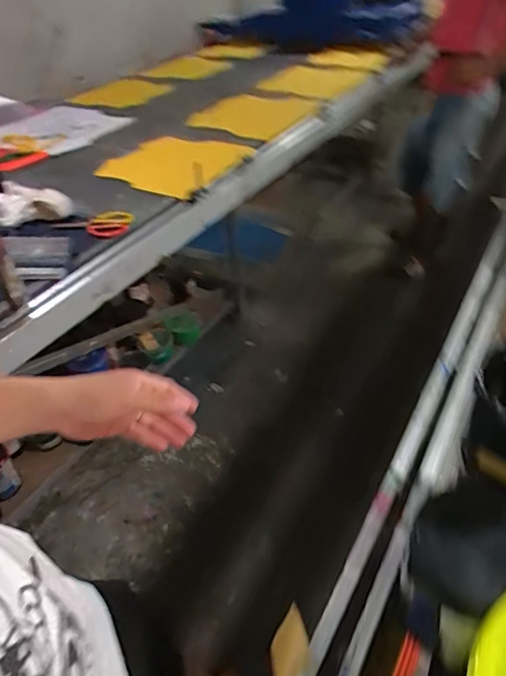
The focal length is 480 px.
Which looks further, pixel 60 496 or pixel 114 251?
pixel 60 496

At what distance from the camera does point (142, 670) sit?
560mm

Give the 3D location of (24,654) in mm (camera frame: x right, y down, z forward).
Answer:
(-147, 204, 307)

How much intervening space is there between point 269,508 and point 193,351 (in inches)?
28.56

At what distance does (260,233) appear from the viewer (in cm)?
200.7

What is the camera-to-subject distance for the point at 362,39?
2275 millimetres

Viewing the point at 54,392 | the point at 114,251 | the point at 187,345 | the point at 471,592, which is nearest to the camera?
the point at 471,592

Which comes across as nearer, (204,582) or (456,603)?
(456,603)

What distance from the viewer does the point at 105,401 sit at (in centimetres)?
49.1

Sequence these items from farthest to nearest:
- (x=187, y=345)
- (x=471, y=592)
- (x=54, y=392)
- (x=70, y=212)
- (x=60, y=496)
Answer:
(x=187, y=345) > (x=60, y=496) > (x=70, y=212) > (x=54, y=392) > (x=471, y=592)

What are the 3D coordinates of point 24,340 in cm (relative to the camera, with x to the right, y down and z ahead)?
(-41.9, 0.4, 87.4)

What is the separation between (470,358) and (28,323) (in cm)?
77.8

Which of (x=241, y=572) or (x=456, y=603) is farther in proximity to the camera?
(x=241, y=572)

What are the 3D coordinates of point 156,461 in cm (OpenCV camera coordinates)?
(-35.1, 44.8, 172.8)

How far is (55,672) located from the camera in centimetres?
32.7

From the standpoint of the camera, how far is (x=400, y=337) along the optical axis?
1.919 metres

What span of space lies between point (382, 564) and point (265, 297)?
5.621 feet

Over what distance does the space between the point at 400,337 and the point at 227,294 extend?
797mm

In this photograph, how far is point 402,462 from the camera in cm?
63.1

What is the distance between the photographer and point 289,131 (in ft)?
5.913

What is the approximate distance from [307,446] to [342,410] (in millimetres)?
211

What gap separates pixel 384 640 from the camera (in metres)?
0.483

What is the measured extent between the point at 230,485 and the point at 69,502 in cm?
54.1
